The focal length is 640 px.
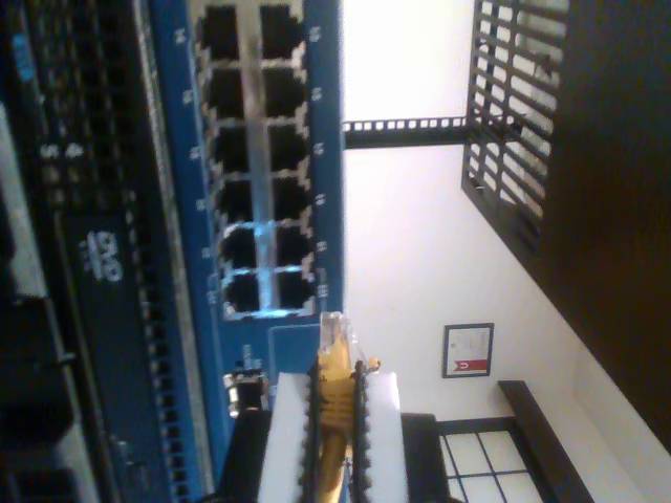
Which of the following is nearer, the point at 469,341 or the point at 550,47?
the point at 550,47

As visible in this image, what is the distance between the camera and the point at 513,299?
4928 millimetres

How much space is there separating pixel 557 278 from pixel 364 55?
9.906ft

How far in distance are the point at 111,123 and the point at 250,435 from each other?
8.1 centimetres

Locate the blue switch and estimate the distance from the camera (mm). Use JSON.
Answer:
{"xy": [193, 233], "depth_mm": 173}

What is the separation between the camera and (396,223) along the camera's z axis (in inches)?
176.67

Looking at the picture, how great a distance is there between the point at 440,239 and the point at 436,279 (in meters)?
0.342

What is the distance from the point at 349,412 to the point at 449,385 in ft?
17.465

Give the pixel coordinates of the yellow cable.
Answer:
[336, 402]

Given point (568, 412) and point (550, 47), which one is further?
point (568, 412)

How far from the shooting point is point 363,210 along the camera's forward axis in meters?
4.203

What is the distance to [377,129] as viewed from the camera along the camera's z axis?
37.58 inches

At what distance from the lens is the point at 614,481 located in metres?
4.359

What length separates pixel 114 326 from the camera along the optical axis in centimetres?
17.1

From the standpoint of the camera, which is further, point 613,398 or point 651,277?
point 613,398

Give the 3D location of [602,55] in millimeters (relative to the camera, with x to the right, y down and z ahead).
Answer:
(137, -103, 341)

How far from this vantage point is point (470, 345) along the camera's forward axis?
16.760ft

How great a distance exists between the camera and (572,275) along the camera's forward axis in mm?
391

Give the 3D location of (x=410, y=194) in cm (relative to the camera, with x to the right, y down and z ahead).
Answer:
(44.1, -35.7, 418.0)
